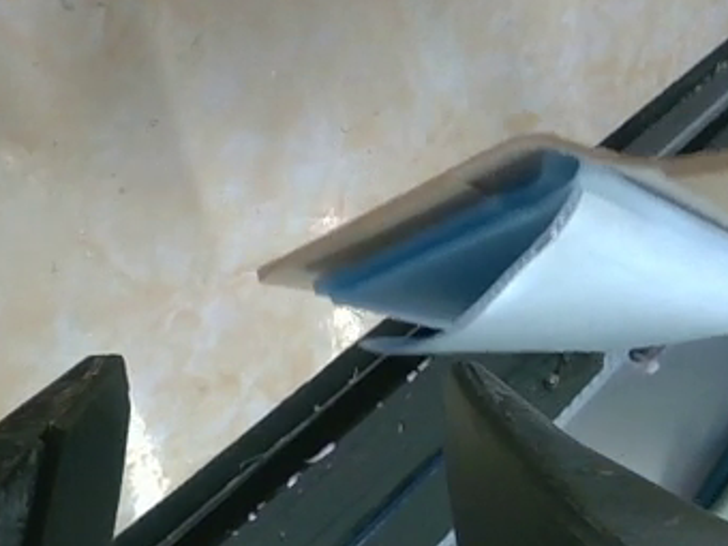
### Camera-to-spot at pixel (690, 480) range?
30.9 inches

### distance camera the spot at pixel (444, 302)
6.6 inches

### Looking at this photo, what's the depth of the spot at pixel (491, 16)?
15.2 inches

### please estimate depth for the spot at pixel (39, 313)
10.5 inches

### depth from camera for the spot at pixel (219, 24)
11.2 inches

### please estimate depth for the spot at pixel (504, 487)
4.5 inches

### Depth reading at the spot at pixel (521, 221)?
6.3 inches

